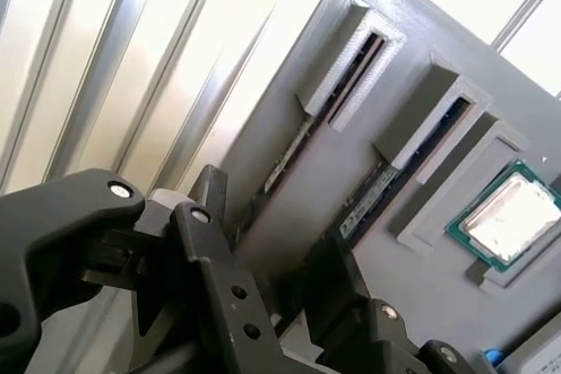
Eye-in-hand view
Operator: Tell me the width of the processor chip at [518, 208] in the real world. (in centimeters)
Robot: Best guess: 3.6cm.
Operator: How far back from the lens is the processor chip at [518, 208]? (in centimeters)
Robot: Around 17.4cm.
